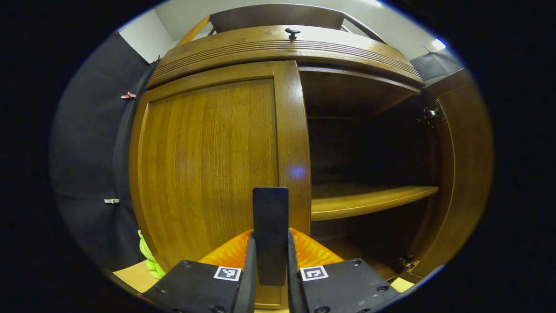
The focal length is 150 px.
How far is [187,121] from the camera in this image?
0.545 feet

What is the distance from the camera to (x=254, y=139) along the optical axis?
6.46 inches

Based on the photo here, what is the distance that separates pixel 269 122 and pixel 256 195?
0.304 ft

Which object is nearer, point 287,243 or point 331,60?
point 287,243

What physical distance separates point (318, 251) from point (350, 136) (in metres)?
0.544

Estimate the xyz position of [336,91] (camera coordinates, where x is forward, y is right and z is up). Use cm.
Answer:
(26.9, 12.4, 15.2)

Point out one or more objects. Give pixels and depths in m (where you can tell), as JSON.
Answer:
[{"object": "shelf", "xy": [369, 200], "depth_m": 0.192}, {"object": "green toy", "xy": [149, 258]}, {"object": "dark upright handle", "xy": [270, 223], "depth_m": 0.116}, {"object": "drawer knob", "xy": [292, 32]}]

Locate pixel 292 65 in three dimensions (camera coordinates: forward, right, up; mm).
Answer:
(171, 22, 144)

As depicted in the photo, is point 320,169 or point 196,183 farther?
point 320,169

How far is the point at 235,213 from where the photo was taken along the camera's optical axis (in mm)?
156

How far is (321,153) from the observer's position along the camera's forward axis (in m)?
0.536

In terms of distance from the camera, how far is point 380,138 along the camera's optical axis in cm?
37.7

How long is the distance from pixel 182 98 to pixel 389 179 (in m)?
0.504

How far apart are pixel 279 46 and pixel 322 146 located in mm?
422

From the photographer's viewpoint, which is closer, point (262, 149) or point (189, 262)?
point (189, 262)

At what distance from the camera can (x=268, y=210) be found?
0.386 ft

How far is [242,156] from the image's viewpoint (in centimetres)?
16.2

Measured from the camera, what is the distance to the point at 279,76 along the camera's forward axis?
169 millimetres
